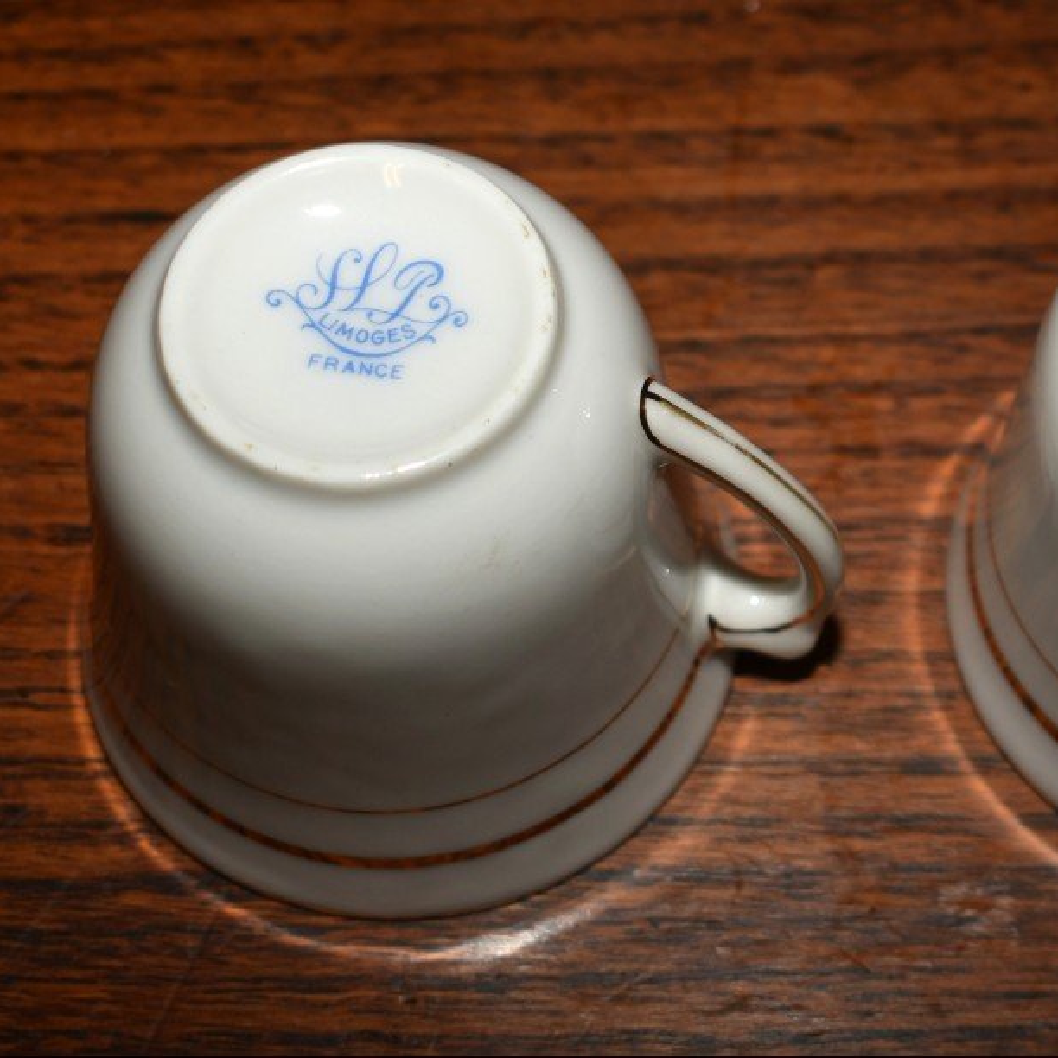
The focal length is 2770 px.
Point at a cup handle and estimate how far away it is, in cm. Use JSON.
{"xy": [782, 510], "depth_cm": 28.5}
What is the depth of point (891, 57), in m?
0.352
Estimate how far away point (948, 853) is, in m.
0.309
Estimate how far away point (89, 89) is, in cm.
34.8
